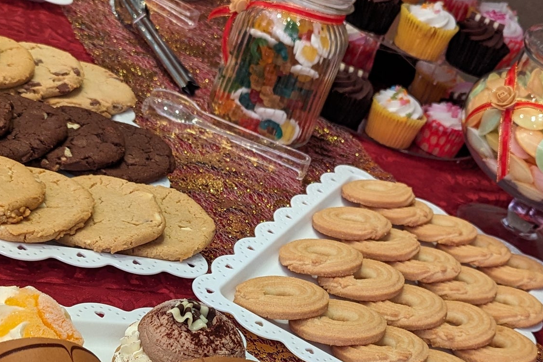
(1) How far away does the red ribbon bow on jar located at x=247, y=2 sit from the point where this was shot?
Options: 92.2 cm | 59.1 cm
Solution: 92.2 cm
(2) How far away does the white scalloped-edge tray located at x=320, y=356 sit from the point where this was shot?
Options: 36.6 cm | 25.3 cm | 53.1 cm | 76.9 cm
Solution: 76.9 cm
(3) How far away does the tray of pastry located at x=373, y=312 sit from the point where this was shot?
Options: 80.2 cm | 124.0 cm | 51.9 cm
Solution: 80.2 cm
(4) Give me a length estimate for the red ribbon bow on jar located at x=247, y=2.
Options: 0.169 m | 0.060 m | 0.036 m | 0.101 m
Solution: 0.101 m
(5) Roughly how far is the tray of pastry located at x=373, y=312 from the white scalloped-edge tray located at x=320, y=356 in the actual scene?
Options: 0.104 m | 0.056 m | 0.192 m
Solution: 0.056 m
